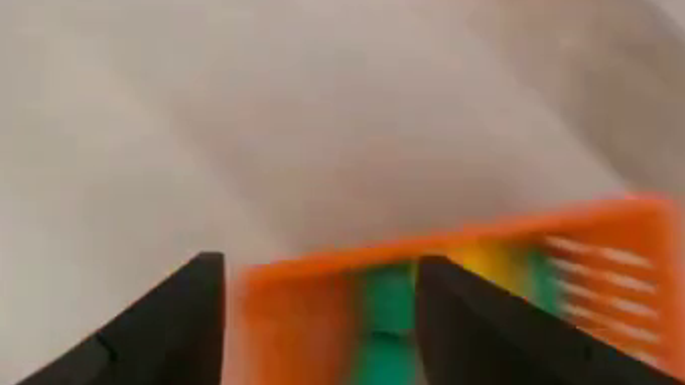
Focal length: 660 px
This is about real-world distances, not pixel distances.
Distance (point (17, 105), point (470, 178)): 14.7 centimeters
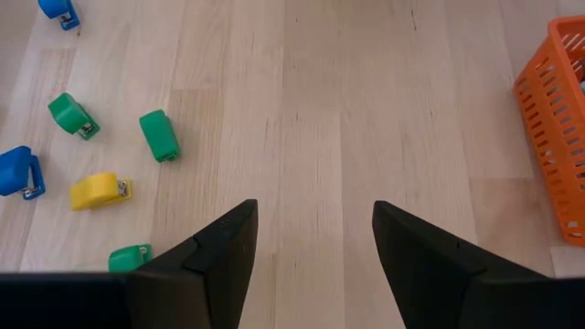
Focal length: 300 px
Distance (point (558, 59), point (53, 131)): 37.4 centimeters
